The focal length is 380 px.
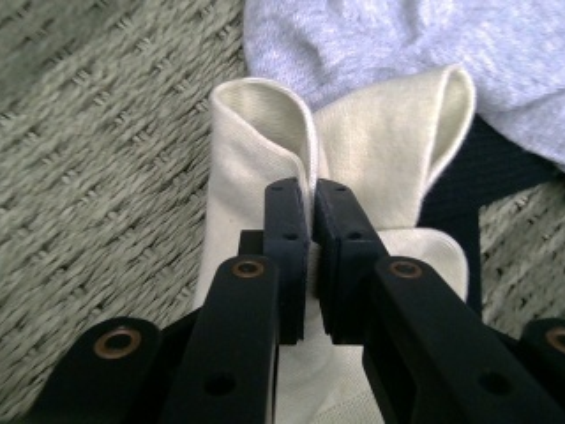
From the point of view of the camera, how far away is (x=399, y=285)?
0.072 m

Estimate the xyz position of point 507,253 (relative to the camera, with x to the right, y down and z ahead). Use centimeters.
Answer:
(9.5, 1.7, 16.1)

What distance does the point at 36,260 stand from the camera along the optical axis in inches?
5.42

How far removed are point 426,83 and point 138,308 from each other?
0.124 meters

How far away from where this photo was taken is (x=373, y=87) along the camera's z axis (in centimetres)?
11.9

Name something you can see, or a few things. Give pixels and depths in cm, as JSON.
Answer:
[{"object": "light grey sock", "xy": [435, 53], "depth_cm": 13.3}, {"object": "cream sock", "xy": [364, 151], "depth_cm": 11.7}]

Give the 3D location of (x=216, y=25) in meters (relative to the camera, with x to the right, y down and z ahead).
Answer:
(-0.026, -0.072, 0.148)

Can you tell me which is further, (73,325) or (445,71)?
(73,325)

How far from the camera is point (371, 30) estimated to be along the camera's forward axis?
0.451 ft

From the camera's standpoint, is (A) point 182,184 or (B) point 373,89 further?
(A) point 182,184

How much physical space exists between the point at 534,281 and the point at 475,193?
5.3 centimetres

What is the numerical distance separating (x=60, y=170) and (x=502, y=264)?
0.587 feet

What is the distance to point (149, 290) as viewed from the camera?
0.143 meters

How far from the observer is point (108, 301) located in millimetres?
141

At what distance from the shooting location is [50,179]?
13.9 cm

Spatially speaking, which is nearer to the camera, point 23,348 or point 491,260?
point 23,348

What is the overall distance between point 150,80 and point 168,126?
19 millimetres

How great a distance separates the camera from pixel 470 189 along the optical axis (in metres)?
0.145
